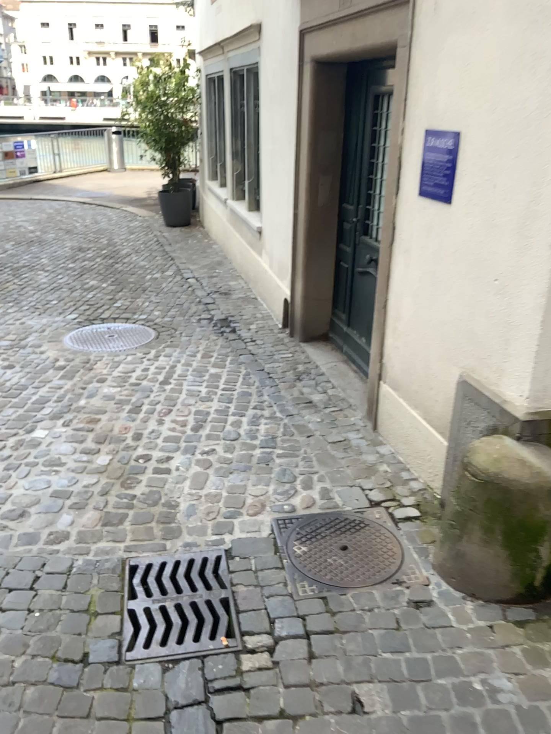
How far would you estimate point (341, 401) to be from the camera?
12.6 feet

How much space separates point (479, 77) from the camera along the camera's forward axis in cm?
224

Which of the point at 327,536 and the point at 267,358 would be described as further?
the point at 267,358

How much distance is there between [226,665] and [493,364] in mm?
1395

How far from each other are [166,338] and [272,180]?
5.02ft

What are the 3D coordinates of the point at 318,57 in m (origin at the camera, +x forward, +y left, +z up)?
(3.87, -0.28, 1.89)

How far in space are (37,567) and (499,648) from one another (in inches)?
65.0

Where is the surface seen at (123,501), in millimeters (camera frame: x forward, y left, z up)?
(2773, 679, -643)

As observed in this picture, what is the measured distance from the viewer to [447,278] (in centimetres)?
256

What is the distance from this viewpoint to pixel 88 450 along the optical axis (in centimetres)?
319

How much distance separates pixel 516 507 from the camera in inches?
81.4

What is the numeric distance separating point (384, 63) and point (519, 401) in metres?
2.41

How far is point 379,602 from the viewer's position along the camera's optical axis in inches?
86.1

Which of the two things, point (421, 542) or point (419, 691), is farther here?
point (421, 542)

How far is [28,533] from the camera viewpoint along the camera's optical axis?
251 cm

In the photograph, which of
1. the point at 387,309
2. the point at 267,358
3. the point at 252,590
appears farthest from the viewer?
the point at 267,358

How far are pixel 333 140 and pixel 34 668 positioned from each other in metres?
3.56

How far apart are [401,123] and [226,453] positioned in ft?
5.93

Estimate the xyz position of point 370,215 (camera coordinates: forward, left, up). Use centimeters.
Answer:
(397, -62, 93)

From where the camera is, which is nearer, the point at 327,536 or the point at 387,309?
the point at 327,536

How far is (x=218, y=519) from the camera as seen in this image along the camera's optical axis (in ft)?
8.85

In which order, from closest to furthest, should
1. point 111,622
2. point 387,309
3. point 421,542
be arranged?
point 111,622
point 421,542
point 387,309

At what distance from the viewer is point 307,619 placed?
6.91 ft
